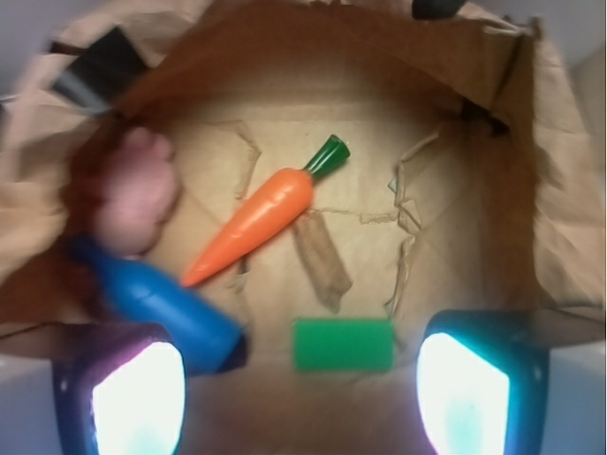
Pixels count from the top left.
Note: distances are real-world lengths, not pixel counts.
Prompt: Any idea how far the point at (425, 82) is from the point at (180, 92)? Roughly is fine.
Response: Looks like 0.16m.

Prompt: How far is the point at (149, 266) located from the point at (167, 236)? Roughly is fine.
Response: Roughly 0.03m.

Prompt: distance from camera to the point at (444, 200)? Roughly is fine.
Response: The point at (444, 200) sits about 0.20m away.

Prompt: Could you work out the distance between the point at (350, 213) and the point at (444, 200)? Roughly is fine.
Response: Just about 0.06m.

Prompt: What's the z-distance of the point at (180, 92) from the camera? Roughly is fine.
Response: 0.21m from the camera.

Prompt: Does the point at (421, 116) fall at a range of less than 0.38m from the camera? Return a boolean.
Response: true

